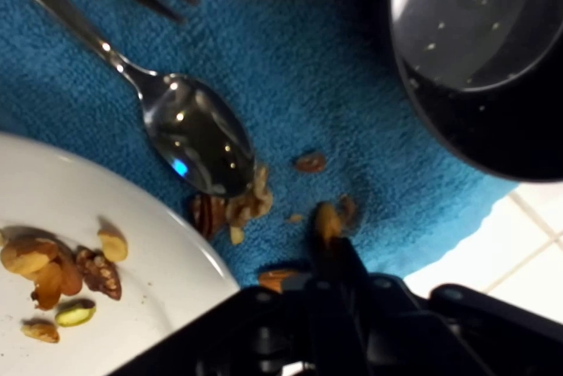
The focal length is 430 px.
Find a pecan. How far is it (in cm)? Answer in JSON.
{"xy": [97, 269], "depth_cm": 16.2}
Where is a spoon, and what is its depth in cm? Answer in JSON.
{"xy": [195, 132], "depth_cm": 14.7}
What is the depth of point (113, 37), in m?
0.134
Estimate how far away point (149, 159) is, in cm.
15.5
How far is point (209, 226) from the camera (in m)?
0.165
